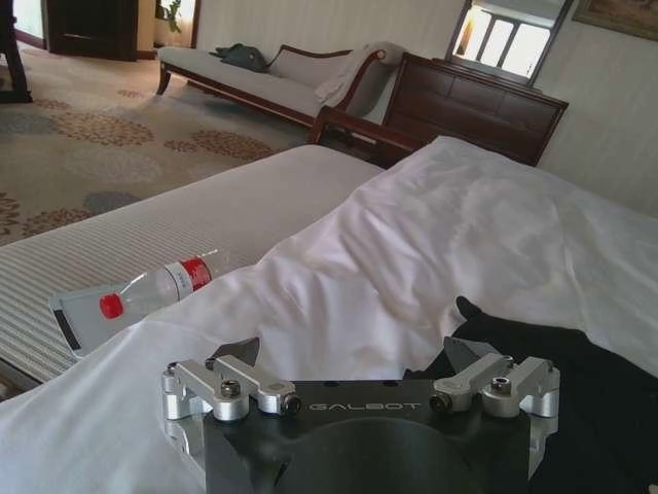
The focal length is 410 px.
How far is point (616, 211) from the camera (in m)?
1.20
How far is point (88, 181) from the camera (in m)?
1.78
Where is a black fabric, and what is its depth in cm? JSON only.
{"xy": [241, 56], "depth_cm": 335.7}
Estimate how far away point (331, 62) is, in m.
3.33
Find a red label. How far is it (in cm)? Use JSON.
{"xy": [195, 267], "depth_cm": 60.8}
